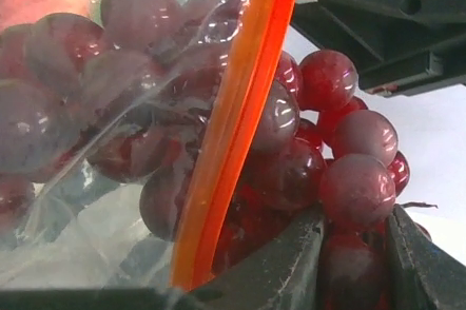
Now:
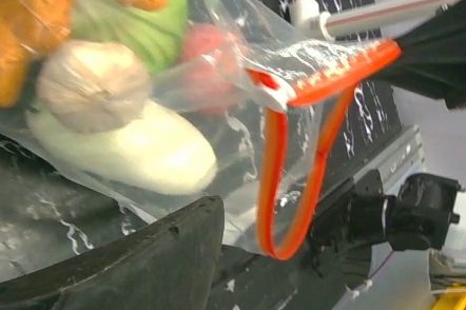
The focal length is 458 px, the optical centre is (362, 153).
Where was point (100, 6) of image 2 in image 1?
out of view
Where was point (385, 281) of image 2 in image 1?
hidden
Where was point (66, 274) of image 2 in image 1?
on the gripper
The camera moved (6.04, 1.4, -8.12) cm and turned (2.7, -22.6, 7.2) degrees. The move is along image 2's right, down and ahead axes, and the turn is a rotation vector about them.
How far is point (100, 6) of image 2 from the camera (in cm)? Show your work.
Match in image 1: out of view, so can't triangulate
Estimated depth ≈ 22.8 cm
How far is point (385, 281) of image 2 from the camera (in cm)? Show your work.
Match in image 1: hidden, so can't triangulate
Estimated depth ≈ 71.2 cm
